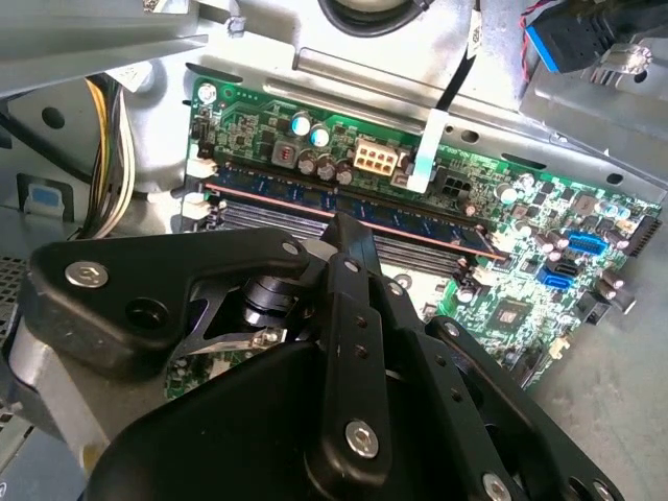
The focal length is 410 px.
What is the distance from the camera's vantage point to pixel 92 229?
0.656 feet

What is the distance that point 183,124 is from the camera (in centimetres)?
19.7

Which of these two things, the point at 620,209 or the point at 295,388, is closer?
the point at 295,388

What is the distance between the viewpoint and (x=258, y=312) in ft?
0.350

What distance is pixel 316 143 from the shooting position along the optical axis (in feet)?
0.605

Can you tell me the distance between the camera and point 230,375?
7.3 cm

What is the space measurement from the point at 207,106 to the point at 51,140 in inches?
3.23

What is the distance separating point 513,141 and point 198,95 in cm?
15.2

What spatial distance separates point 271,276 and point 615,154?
120mm

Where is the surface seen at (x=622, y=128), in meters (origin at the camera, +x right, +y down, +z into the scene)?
(0.094, -0.039, 0.133)

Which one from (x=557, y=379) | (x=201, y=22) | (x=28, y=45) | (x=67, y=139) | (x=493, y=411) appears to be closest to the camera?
(x=28, y=45)

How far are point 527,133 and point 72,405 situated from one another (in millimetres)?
216

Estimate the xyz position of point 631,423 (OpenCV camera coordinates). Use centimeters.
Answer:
(15.5, 9.0, 21.2)

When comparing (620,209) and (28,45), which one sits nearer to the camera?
(28,45)

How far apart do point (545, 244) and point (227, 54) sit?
181 millimetres

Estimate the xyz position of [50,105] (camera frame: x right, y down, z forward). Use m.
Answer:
(-0.132, -0.067, 0.191)

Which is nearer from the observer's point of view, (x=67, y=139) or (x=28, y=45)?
(x=28, y=45)

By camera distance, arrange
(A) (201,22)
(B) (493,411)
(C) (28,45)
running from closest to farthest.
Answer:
(C) (28,45) → (B) (493,411) → (A) (201,22)

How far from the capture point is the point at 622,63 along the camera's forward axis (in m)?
0.126

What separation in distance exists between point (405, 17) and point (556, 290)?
0.173 metres

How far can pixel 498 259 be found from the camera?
0.189m

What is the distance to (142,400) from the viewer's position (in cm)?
6.5

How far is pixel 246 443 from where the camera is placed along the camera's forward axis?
0.062 meters
